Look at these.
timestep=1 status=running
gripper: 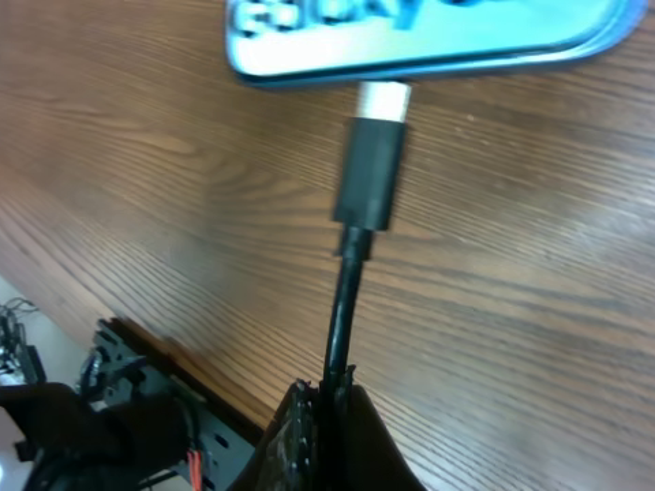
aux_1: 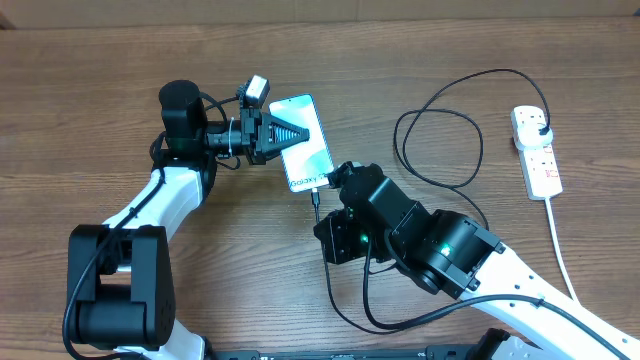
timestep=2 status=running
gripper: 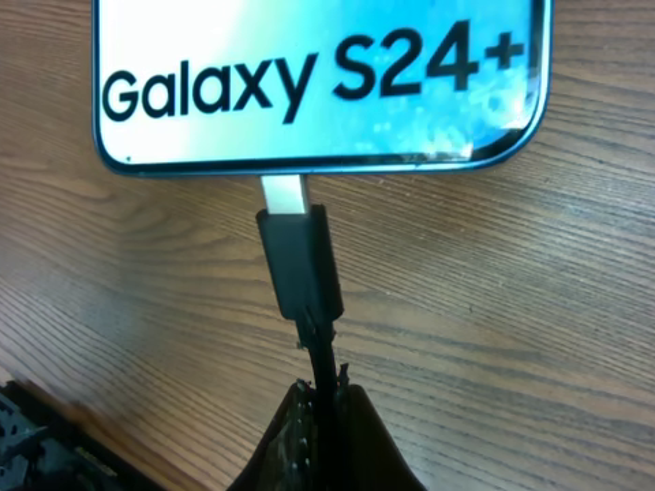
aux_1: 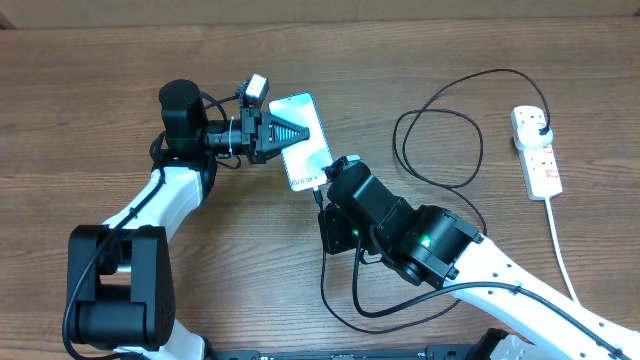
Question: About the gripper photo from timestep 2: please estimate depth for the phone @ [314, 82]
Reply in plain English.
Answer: Around 65 millimetres.

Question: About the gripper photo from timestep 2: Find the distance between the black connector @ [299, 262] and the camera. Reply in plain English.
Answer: Depth: 81 millimetres.

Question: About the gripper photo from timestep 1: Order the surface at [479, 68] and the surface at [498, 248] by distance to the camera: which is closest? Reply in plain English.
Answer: That's the surface at [479, 68].

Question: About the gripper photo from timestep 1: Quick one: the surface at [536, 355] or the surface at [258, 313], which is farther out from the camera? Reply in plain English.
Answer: The surface at [258, 313].

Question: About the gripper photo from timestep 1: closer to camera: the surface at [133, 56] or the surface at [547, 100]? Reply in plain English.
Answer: The surface at [547, 100] is nearer.

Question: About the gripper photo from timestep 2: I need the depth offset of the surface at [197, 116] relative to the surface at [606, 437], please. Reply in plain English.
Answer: -158 millimetres.

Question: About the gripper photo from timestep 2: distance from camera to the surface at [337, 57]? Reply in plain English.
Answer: Approximately 64 millimetres.

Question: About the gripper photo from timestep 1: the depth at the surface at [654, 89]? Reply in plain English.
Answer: It's 238 millimetres away.

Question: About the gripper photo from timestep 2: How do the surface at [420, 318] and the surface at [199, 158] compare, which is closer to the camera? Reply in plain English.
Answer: Going with the surface at [199, 158].

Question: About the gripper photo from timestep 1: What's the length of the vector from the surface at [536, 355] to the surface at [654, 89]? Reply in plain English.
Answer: I'd say 165 millimetres.

